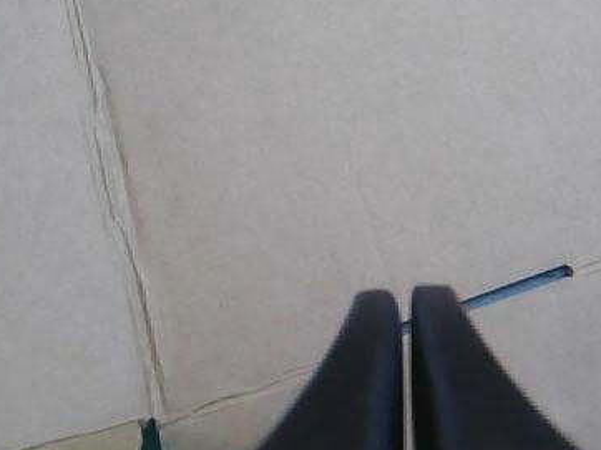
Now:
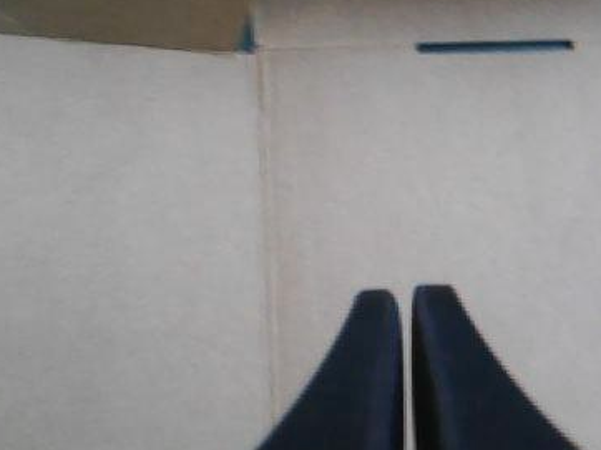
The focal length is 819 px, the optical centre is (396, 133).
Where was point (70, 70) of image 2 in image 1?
out of view
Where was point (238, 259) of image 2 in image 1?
out of view
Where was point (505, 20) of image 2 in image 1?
out of view
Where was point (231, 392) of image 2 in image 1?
out of view
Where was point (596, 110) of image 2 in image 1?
out of view
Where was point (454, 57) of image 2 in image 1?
out of view
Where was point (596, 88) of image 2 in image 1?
out of view
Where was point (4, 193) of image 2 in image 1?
out of view
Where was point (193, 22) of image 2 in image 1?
out of view
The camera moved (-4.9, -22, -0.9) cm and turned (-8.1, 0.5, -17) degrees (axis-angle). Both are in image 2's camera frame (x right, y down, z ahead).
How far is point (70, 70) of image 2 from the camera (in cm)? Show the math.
Same point in image 1: out of view, so can't triangulate
Depth ≈ 29.7 cm
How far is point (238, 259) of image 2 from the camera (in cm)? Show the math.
Same point in image 1: out of view, so can't triangulate
Depth ≈ 28.8 cm
